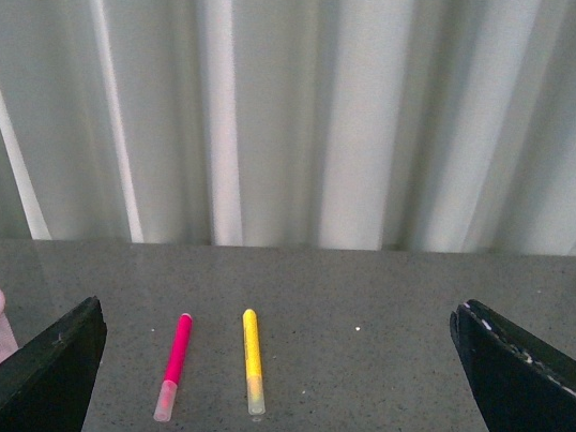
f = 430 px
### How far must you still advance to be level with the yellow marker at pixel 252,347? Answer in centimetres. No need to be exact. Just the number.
25

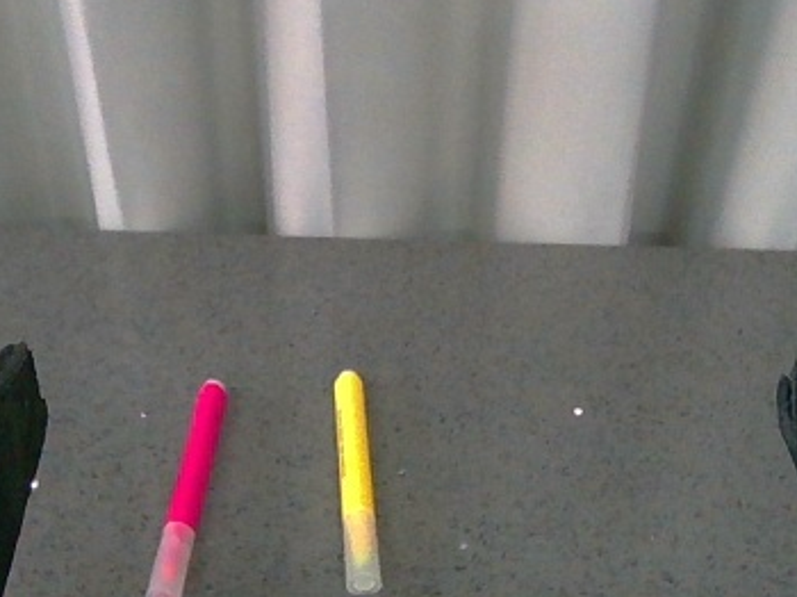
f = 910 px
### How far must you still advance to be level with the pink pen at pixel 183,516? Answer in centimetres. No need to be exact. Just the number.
21

